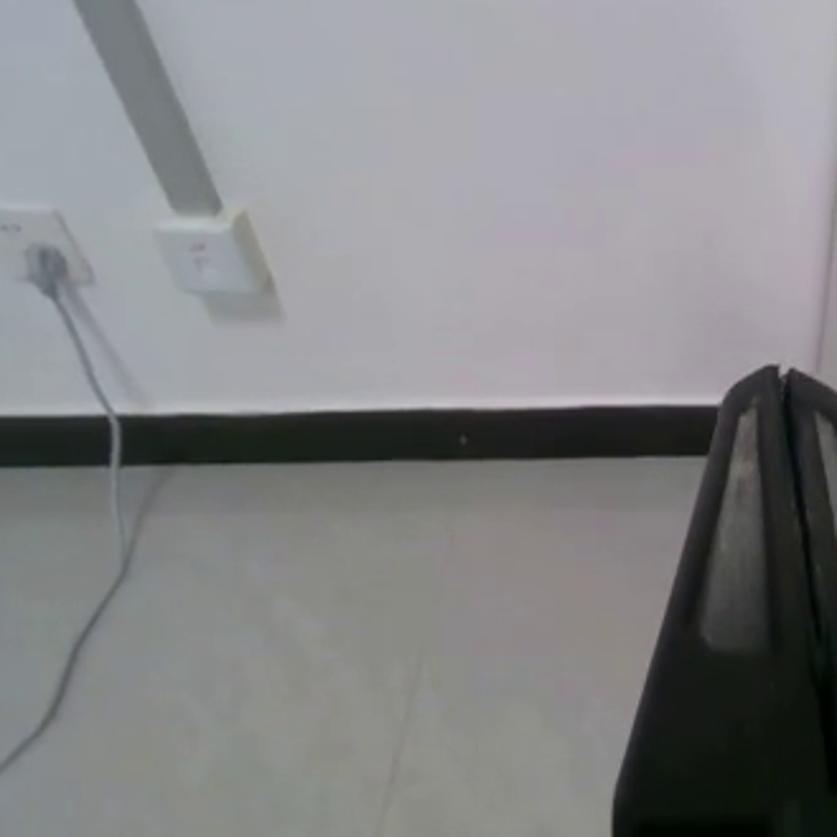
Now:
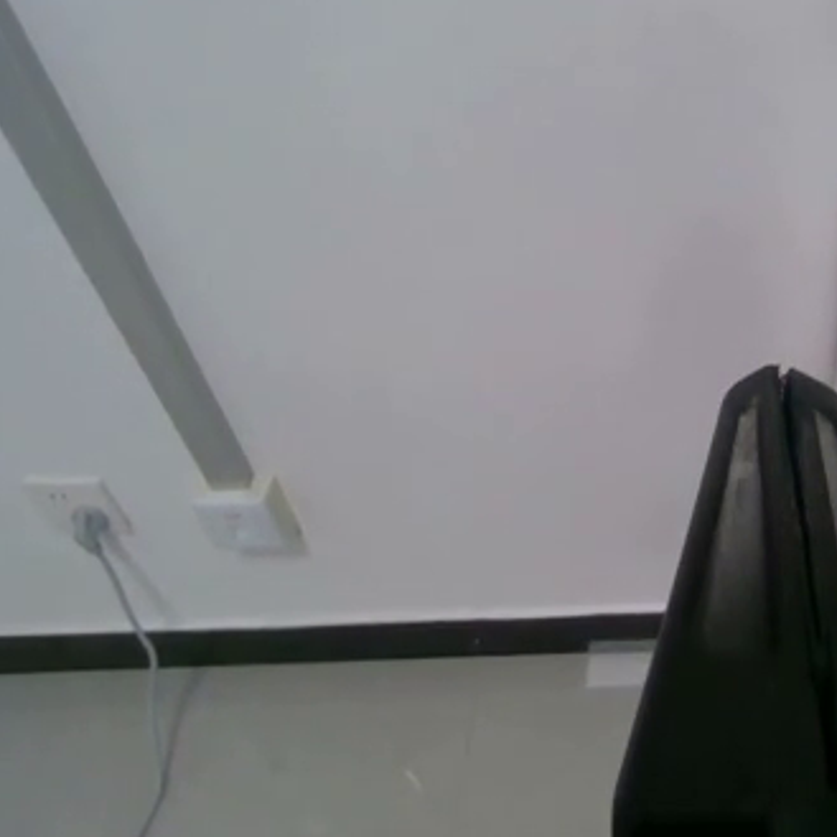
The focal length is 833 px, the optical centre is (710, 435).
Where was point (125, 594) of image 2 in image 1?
[90, 363]
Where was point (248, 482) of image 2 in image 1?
[214, 210]
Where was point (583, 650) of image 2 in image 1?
[574, 455]
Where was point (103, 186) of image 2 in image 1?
out of view
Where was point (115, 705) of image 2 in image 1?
[75, 499]
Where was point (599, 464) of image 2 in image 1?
[591, 198]
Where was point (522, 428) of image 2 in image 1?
[509, 146]
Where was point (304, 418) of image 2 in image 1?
[274, 126]
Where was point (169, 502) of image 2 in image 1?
[131, 240]
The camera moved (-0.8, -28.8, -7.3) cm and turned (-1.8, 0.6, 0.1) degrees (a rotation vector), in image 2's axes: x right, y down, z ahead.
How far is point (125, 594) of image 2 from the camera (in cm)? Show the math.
Match in image 1: (90, 363)
Lens distortion: small
With the camera's turn undone = (90, 363) rotated by (1.8, -0.6, -0.1) degrees = (74, 337)
Shift in y = 337 - 594 = -257 px
Pixels from centre = 337 - 435 = -98 px
Depth = (focal length · move down - pixels from centre · move ahead) / shift = (833 · (-28.8) - (-98) · (-7.3)) / (-257) = (-23990.4 - 715.4) / (-257) = -24705.8 / (-257) = 96.1 cm
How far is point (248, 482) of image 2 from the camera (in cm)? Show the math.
Match in image 1: (214, 210)
Lens distortion: small
With the camera's turn undone = (214, 210) rotated by (1.8, -0.6, -0.1) degrees = (197, 181)
Shift in y = 181 - 482 = -301 px
Pixels from centre = 181 - 435 = -254 px
Depth = (focal length · move down - pixels from centre · move ahead) / shift = (833 · (-28.8) - (-254) · (-7.3)) / (-301) = (-23990.4 - 1854.2) / (-301) = -25844.6 / (-301) = 85.9 cm
